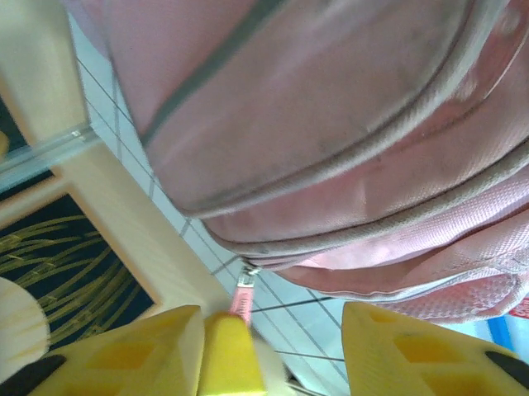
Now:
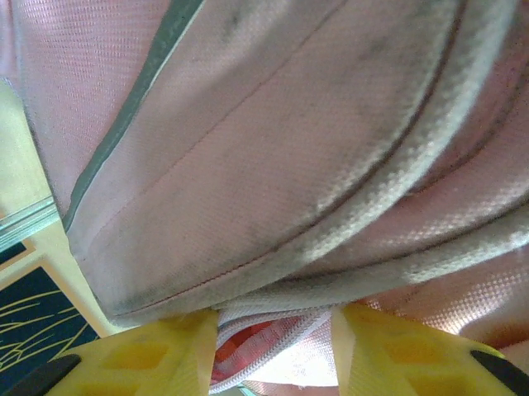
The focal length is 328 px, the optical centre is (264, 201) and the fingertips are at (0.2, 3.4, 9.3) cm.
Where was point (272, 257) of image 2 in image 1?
[334, 161]
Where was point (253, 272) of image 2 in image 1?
[321, 170]
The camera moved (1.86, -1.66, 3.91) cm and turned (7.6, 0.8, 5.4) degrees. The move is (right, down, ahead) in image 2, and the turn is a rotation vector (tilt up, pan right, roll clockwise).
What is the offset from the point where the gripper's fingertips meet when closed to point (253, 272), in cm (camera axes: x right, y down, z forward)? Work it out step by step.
Match in image 1: (321, 170)
Lens distortion: small
With the camera's turn undone = (321, 170) rotated by (-7.6, -0.8, -5.4) degrees = (315, 209)
Shift in y = 209 - 272 = -63 px
Pixels from centre = 209 - 201 = 8 px
Depth = (focal length · move down - pixels from centre · move ahead) / shift = (328 · (-1.66) - 8 · 3.91) / (-63) = (-544.48 - 31.28) / (-63) = -575.76 / (-63) = 9.1 cm
Right of the camera = (x - centre x) · depth / focal length = (253 - 264) · 9.1 / 328 = -0.3 cm
Down from the camera = (y - centre y) · depth / focal length = (272 - 201) · 9.1 / 328 = 2.0 cm
Offset = (right, down, depth) - fingertips = (-0.3, 2.0, 9.1) - (0.2, 3.4, 9.3) = (-0.5, -1.4, -0.2) cm
Would closing now pinch that exact spot? maybe
